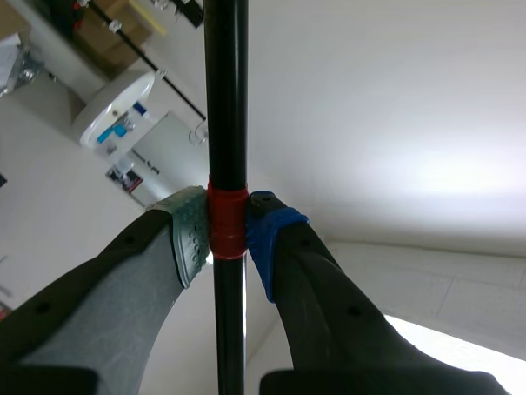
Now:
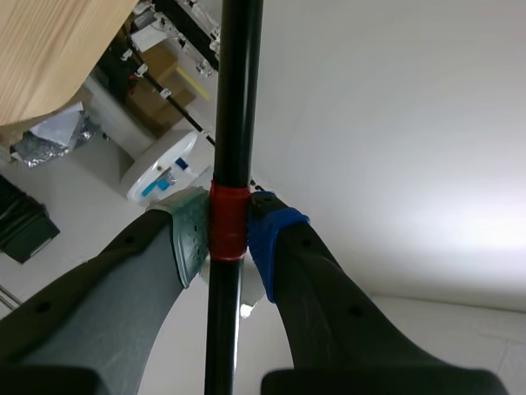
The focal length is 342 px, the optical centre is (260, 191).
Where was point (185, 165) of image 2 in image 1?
[143, 110]
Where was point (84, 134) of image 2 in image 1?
[26, 72]
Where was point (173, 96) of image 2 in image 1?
[126, 32]
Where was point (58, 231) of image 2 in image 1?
[5, 180]
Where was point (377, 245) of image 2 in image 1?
[339, 193]
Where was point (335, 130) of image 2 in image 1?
[300, 74]
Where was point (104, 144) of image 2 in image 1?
[50, 85]
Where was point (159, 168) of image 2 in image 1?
[115, 112]
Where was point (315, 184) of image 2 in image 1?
[279, 131]
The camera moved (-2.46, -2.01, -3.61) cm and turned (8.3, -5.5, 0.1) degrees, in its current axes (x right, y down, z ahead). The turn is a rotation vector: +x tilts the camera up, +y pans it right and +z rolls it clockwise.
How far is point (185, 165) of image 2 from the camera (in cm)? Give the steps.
Match in image 1: (143, 110)
Lens distortion: small
With the camera's turn undone = (143, 110) rotated by (-8.3, 5.5, -0.1) degrees = (181, 163)
Disparity in x = 181 - 185 = -4 px, too small to triangulate
Estimated depth ≈ 242.8 cm
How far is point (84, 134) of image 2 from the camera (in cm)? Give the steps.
Match in image 1: (26, 72)
Lens distortion: small
With the camera's turn undone = (26, 72) rotated by (-8.3, 5.5, -0.1) degrees = (79, 131)
Disparity in x = 79 - 84 = -5 px, too small to triangulate
Estimated depth ≈ 192.9 cm
